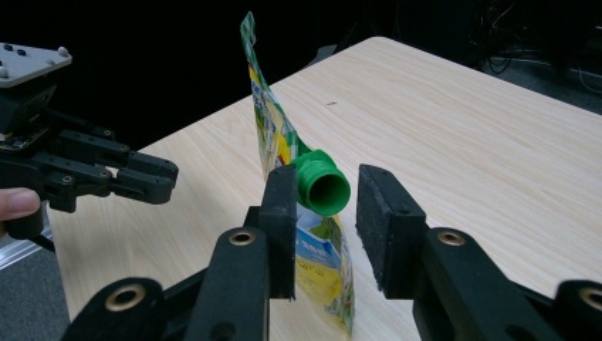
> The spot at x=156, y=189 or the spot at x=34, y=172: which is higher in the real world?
spot at x=34, y=172
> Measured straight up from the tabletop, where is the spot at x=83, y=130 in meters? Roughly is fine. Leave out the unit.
0.12
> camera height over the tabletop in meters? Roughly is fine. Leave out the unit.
0.27
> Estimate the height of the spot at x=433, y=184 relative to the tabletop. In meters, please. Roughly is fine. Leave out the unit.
0.00
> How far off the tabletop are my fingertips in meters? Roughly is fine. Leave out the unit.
0.18
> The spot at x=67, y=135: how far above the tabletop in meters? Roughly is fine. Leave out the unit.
0.13
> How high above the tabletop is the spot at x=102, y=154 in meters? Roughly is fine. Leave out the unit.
0.11
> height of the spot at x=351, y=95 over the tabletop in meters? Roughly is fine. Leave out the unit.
0.00
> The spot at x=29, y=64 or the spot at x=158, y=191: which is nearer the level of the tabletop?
spot at x=158, y=191
